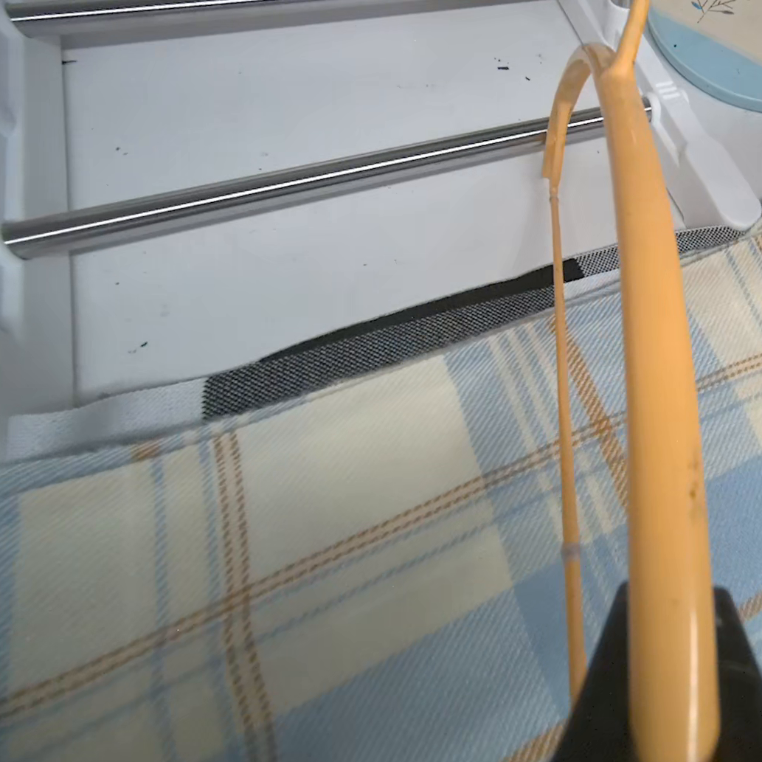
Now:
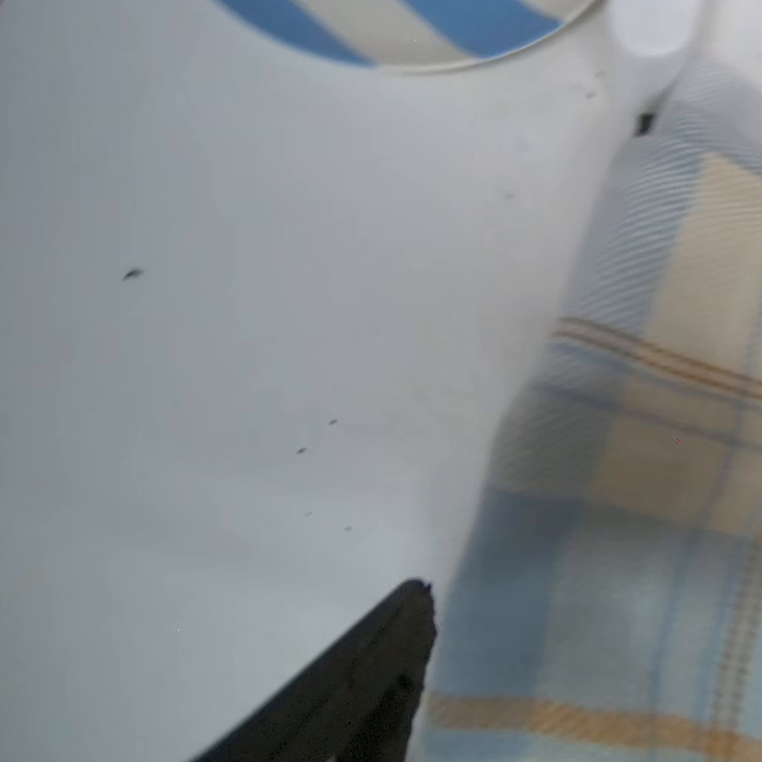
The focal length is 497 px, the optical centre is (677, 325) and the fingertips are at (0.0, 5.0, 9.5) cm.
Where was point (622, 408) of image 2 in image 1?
out of view
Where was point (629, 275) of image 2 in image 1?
out of view
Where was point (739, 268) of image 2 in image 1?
[115, 554]
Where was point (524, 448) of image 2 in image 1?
out of view
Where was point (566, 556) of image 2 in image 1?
out of view
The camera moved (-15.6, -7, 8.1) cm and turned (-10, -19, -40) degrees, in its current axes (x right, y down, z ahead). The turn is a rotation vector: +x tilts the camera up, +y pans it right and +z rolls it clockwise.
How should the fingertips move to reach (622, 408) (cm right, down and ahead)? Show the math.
In image 1: out of view, so can't triangulate
Estimated depth ≈ 14.9 cm
Right of the camera ≈ -1.6 cm
Down from the camera ≈ 2.3 cm
From the fingertips = (right, down, depth) − fingertips = (-1.6, 2.3, 14.9) − (0.0, 5.0, 9.5) = (-1.6, -2.7, 5.4) cm
Would the fingertips close on that exact spot? no
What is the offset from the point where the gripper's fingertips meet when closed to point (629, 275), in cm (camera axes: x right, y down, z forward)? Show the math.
In image 1: out of view, so can't triangulate
Estimated depth ≈ 15.5 cm
Right of the camera ≈ -1.5 cm
Down from the camera ≈ -1.4 cm
From the fingertips = (right, down, depth) − fingertips = (-1.5, -1.4, 15.5) − (0.0, 5.0, 9.5) = (-1.5, -6.4, 6.0) cm
Would the fingertips close on that exact spot? no
